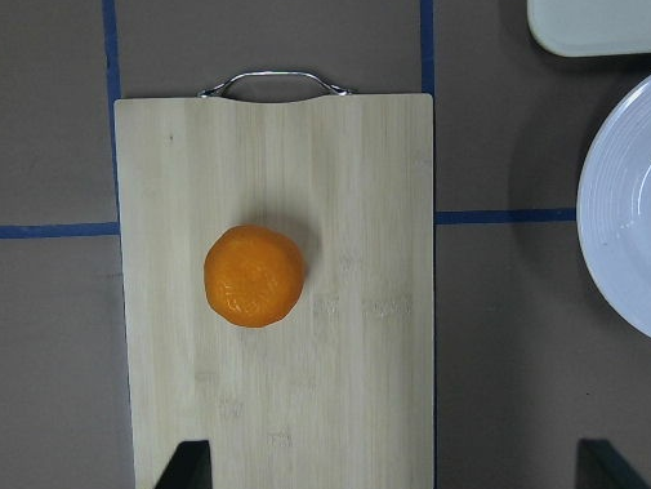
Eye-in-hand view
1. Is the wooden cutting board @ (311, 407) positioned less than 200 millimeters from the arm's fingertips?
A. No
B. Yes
A.
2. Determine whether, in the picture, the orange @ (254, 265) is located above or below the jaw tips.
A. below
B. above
B.
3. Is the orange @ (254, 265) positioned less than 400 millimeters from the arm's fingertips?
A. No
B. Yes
B.
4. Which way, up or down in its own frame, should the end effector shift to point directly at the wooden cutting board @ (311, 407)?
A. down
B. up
A.
